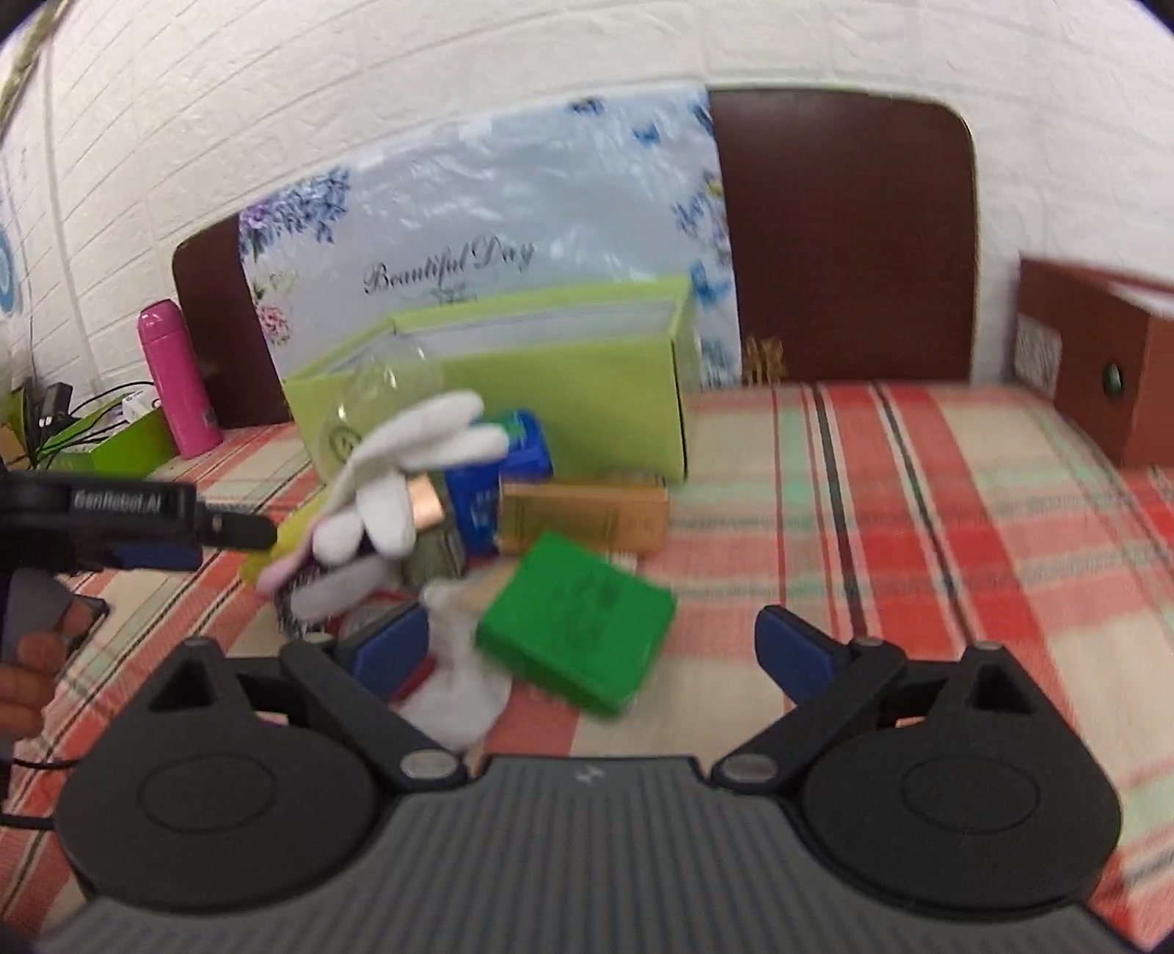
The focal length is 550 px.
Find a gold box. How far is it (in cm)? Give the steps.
Pixel: (588, 518)
Endpoints: (498, 517), (668, 518)
Size in the image = √((668 - 498)² + (518 - 517)²) = 170 px
Real size ≈ 8.1 cm
Distance from the camera = focal length · real size / size in the image = 550 · 8.1 / 170 = 26.2 cm
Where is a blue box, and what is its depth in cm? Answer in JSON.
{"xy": [507, 470], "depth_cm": 26.5}
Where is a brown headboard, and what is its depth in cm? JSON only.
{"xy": [844, 235], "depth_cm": 35.4}
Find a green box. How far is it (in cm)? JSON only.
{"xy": [580, 624], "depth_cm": 19.8}
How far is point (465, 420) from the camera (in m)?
0.265
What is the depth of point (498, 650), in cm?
19.1
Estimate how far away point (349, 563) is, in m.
0.190
